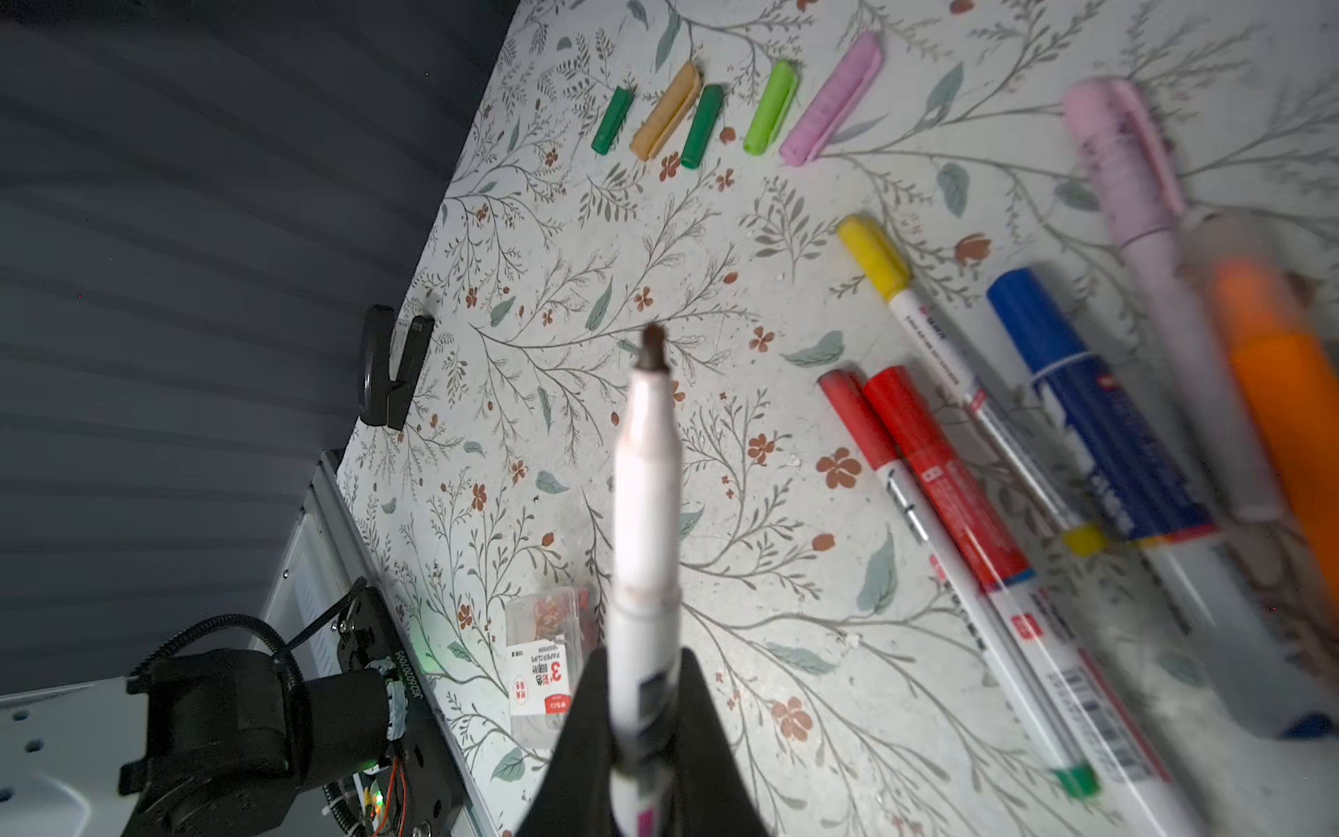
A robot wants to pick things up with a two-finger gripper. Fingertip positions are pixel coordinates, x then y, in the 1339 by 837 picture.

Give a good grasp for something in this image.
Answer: [[733, 195], [815, 32]]

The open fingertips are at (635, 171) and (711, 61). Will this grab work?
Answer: Yes

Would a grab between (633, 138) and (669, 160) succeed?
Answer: Yes

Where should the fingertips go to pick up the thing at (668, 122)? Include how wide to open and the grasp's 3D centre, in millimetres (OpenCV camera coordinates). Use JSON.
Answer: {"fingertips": [[628, 169], [716, 59]], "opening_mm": 77, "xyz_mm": [15, -170, 291]}

